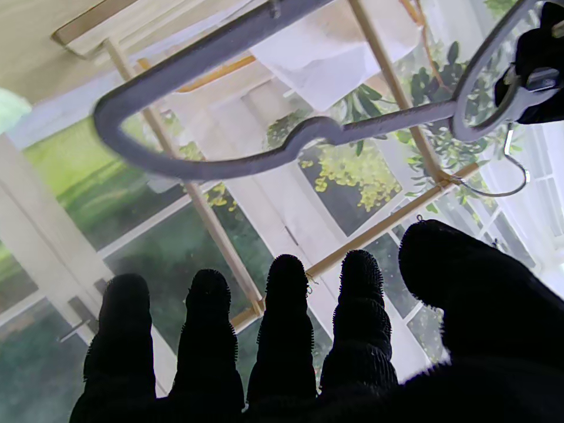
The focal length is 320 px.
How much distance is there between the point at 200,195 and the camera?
393mm

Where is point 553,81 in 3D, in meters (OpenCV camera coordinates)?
(0.157, -0.075, 0.182)

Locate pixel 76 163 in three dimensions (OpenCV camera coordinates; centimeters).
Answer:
(-29.8, -7.0, 46.8)

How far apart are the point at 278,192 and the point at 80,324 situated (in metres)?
0.353

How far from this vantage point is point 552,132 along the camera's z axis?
2.476 feet

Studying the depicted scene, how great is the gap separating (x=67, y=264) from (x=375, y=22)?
67.3 centimetres

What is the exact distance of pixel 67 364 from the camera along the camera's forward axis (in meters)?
0.457

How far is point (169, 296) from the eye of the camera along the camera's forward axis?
49.1 centimetres

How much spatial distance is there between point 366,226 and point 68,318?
50.0cm

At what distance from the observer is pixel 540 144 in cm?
75.5

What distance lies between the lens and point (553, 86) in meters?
0.186

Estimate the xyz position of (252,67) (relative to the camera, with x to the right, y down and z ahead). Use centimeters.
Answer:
(-5.1, -25.0, 56.1)

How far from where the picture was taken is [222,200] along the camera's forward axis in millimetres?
515

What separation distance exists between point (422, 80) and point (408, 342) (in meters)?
0.529

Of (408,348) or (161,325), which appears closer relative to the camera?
(161,325)

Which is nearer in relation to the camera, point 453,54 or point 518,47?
point 518,47

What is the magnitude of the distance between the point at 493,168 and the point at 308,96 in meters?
0.480

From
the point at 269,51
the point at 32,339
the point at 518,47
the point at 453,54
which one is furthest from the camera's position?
the point at 453,54

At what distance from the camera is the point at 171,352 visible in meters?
0.495

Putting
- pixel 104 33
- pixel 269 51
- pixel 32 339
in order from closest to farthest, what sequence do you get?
pixel 104 33
pixel 32 339
pixel 269 51

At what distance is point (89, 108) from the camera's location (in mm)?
478

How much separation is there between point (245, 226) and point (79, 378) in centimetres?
32.5
